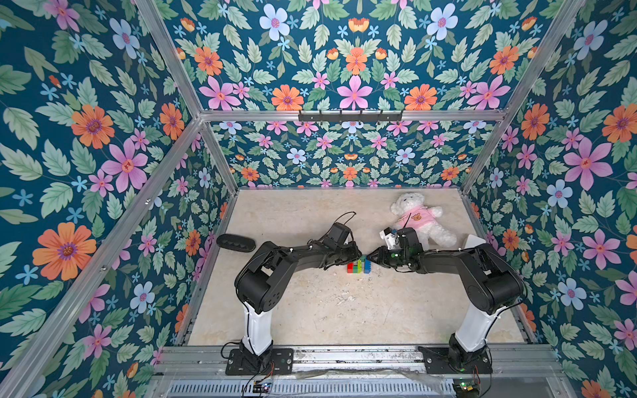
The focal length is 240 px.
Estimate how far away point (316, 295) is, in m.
0.888
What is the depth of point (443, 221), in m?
1.095
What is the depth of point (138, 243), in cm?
69.7
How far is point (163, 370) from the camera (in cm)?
74.4
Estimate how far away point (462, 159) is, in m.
1.134
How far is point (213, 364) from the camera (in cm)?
76.4
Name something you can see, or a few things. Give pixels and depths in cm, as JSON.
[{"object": "black oval case", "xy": [239, 243], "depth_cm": 98.5}, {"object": "black hook rail", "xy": [302, 117], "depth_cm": 92.9}, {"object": "aluminium front rail", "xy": [178, 371], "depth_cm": 73.9}]
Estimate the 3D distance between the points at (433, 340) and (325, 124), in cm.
88.2
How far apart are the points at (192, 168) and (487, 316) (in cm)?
105.4
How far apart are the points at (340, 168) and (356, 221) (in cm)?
27.2
